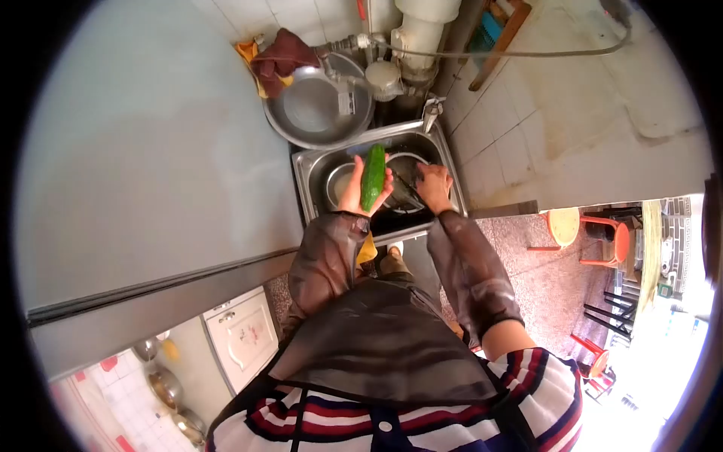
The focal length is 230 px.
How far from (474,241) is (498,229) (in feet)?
3.672

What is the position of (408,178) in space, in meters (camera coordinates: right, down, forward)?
(0.134, -0.179, 0.762)

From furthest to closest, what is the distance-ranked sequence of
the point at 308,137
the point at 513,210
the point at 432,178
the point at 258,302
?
the point at 258,302 → the point at 308,137 → the point at 432,178 → the point at 513,210

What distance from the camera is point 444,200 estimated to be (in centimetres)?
47.8

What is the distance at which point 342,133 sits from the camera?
2.257 ft

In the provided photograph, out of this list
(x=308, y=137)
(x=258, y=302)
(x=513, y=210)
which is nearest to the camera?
(x=513, y=210)

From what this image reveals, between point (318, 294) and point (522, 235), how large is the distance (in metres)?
1.486

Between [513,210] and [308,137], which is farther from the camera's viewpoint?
[308,137]

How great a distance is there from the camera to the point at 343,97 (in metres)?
0.702

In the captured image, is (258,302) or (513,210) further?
(258,302)

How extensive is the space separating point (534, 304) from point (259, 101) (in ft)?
6.435

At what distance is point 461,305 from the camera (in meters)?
0.358

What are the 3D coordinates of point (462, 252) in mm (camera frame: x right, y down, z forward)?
(169, 38, 394)

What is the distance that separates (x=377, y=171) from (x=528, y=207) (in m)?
0.300

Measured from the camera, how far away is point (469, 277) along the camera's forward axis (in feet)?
1.208

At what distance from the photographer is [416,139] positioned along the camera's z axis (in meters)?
0.685

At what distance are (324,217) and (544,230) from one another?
1.639m

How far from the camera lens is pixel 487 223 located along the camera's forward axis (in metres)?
1.338

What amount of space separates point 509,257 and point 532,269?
245mm

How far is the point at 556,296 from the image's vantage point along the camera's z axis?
1333 mm

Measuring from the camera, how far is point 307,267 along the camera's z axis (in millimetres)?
388

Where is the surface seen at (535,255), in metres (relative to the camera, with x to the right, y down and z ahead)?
(1.191, 0.168, 1.330)
